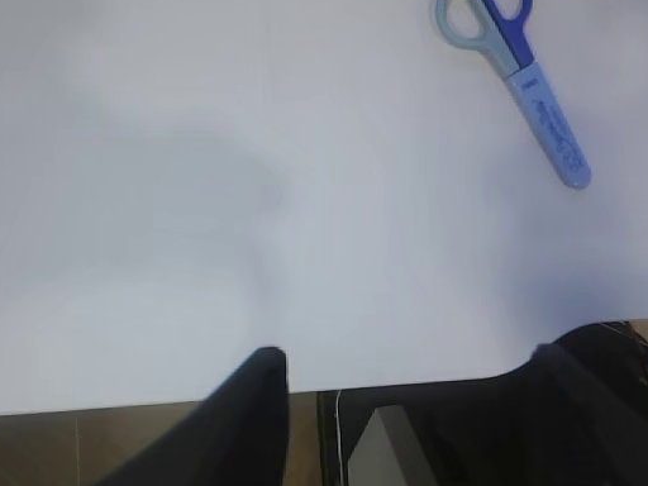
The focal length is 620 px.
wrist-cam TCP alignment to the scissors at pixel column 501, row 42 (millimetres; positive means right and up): [49, 46]
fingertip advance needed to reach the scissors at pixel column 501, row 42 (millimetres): 227
